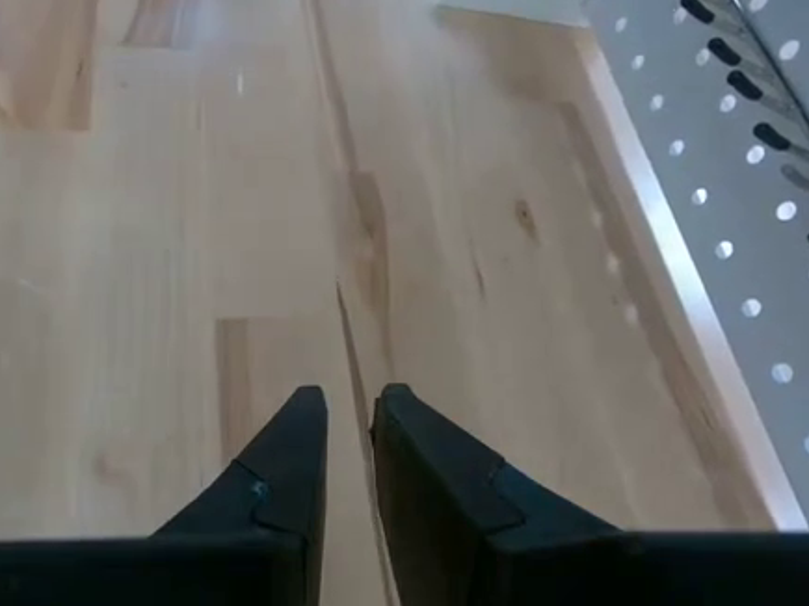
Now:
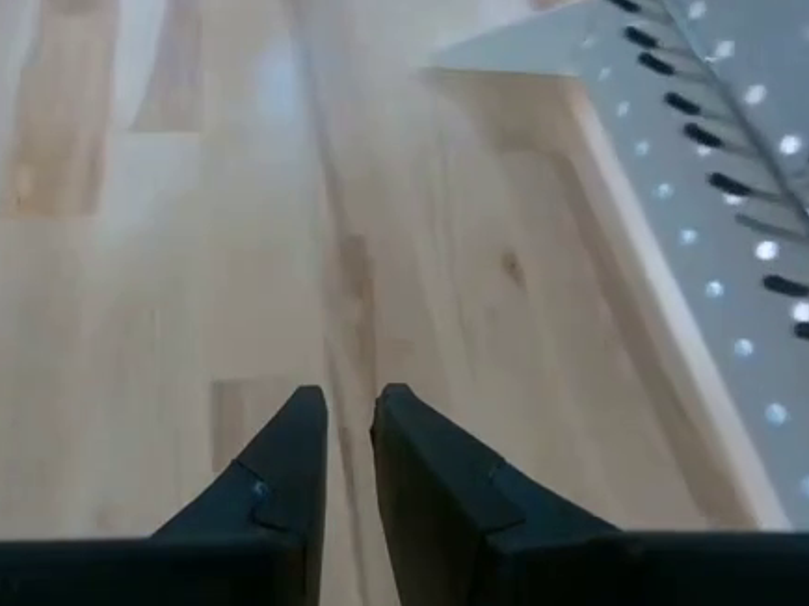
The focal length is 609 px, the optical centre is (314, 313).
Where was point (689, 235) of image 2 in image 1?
[702, 194]
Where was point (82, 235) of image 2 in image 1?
[70, 153]
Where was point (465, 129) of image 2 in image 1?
[477, 71]
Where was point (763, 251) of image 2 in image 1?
[782, 212]
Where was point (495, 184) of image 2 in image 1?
[507, 131]
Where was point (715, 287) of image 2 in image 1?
[725, 247]
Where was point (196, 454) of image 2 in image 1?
[200, 395]
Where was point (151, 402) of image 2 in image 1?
[151, 337]
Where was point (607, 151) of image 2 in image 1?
[615, 106]
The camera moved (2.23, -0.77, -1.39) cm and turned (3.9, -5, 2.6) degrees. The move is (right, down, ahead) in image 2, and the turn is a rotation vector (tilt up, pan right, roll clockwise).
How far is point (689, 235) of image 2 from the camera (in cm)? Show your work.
Match in image 1: (702, 194)
Lens distortion: small
Without the rotation = (702, 194) rotated by (-3.9, 5, -2.6) degrees = (770, 211)
Disparity in x = 770 - 689 = 81 px
Pixels from centre = 770 - 314 = 456 px
Depth = (focal length × move right - pixels from centre × move ahead) / disparity = (609 × 2.23 - 456 × (-1.39)) / 81 = (1358.07 - (-633.84)) / 81 = 1991.91 / 81 = 24.6 cm
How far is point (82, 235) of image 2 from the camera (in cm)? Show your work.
Match in image 1: (70, 153)
Lens distortion: small
Without the rotation = (70, 153) rotated by (-3.9, 5, -2.6) degrees = (127, 210)
Disparity in x = 127 - 82 = 45 px
Pixels from centre = 127 - 314 = -187 px
Depth = (focal length × move right - pixels from centre × move ahead) / disparity = (609 × 2.23 - (-187) × (-1.39)) / 45 = (1358.07 - 259.93) / 45 = 1098.14 / 45 = 24.4 cm
